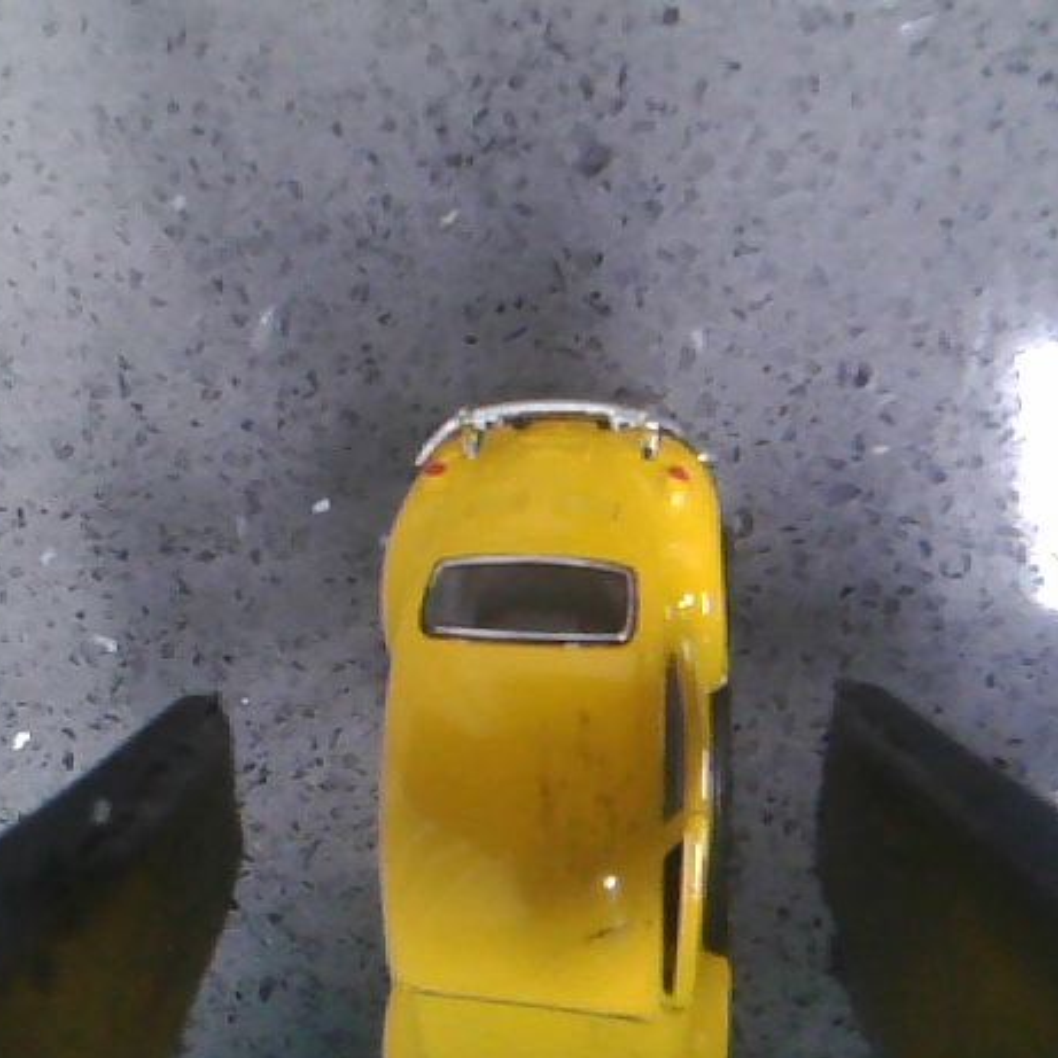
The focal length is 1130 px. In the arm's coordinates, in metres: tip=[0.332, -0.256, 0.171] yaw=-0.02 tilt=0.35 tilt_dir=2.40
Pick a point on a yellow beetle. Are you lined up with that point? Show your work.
Yellow beetle: at (554, 563)
Spot straight below the gripper: (542, 781)
Error right in the picture: about -0.001 m
Error up in the picture: about 0.024 m
Picture right, in the arm's axes = (cos(yaw), sin(yaw)) = (cos(-0.02), sin(-0.02)) = (1.000, -0.020)
Picture up, in the arm's axes = (-sin(yaw), cos(yaw)) = (0.020, 1.000)
Move = error right * picture right + error up * picture up = -0.001 * (1.000, -0.020) + 0.024 * (0.020, 1.000) = (-0.001, 0.024) m
Target = tip + move = (0.332, -0.256) + (-0.001, 0.024) = (0.331, -0.232) m
Distance to move = sqrt((-0.001)^2 + 0.024^2) = 0.024 m
Lined up (within 0.02 m)? 0.024 >= 0.02, so no
